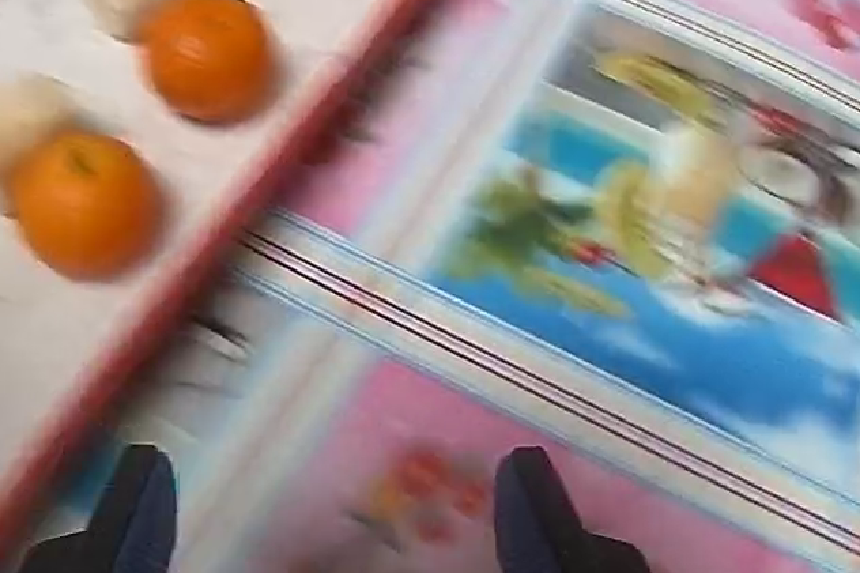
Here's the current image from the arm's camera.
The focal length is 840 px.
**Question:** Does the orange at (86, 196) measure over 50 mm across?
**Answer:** Nope

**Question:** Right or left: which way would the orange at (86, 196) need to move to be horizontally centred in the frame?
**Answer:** Right

